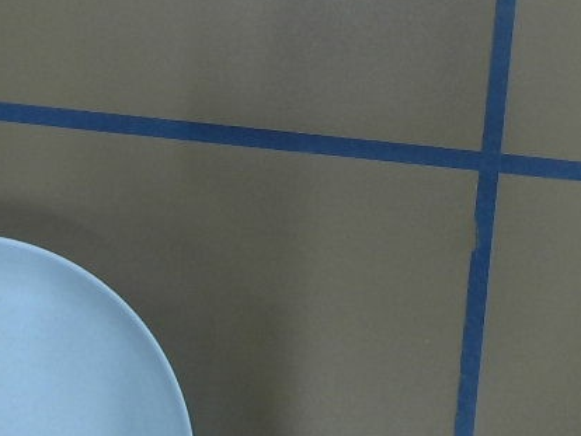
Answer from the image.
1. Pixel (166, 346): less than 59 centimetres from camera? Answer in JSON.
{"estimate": true}
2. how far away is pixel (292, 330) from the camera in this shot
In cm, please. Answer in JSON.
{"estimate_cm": 33.5}
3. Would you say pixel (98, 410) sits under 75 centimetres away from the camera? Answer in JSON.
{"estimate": true}
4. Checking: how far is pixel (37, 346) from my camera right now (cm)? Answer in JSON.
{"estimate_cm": 33.7}
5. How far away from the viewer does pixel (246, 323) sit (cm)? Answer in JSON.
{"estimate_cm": 33.6}
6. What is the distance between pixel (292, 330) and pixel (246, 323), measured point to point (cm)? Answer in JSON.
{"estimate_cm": 2.4}
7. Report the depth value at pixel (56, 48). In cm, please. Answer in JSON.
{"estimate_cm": 33.9}
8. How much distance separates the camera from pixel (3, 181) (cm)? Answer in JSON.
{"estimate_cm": 34.2}
